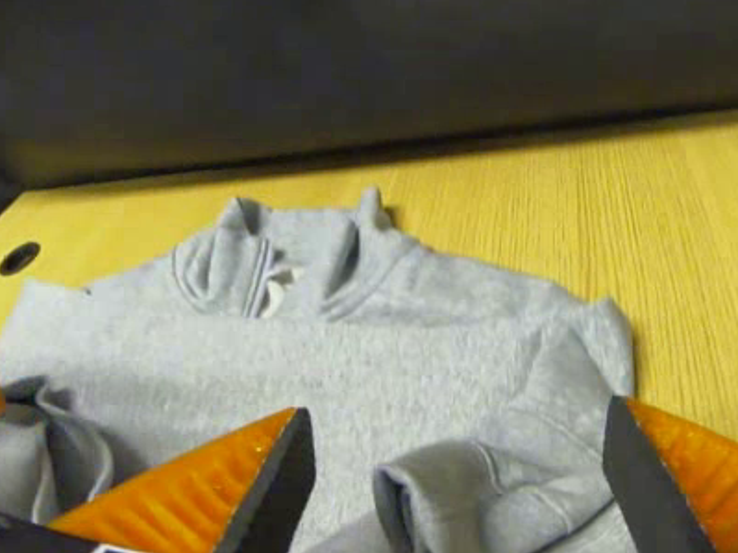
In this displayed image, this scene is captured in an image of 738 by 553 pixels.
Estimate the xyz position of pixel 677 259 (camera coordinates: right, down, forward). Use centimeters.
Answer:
(16.2, -0.5, 28.5)

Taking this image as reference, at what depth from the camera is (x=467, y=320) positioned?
0.926ft

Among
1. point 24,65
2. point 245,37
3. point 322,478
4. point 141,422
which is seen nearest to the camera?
point 322,478

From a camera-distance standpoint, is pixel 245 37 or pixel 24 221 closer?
pixel 245 37

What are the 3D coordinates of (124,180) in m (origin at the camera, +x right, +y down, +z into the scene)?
(-0.248, -0.099, 0.556)

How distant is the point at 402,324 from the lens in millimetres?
291

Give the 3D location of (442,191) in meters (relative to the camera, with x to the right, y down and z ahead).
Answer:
(0.050, -0.065, 0.395)

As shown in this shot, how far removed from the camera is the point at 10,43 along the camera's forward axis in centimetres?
44.0

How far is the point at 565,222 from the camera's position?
0.34 meters

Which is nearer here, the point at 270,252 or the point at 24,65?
the point at 270,252

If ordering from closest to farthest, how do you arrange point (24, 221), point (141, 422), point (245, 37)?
1. point (141, 422)
2. point (245, 37)
3. point (24, 221)

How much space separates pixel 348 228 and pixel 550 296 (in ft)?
0.44

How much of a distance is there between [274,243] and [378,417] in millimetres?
187

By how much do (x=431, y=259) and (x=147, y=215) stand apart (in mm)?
292

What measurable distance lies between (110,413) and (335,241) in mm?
175

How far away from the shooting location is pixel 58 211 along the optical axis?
0.56 m

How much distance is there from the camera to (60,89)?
0.47 metres

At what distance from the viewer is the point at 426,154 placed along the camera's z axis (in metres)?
0.43

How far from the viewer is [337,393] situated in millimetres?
272

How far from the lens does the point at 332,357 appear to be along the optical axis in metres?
0.29

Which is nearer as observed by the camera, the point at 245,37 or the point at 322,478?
the point at 322,478

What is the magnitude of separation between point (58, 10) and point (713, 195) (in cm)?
52.0

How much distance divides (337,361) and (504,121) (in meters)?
0.23
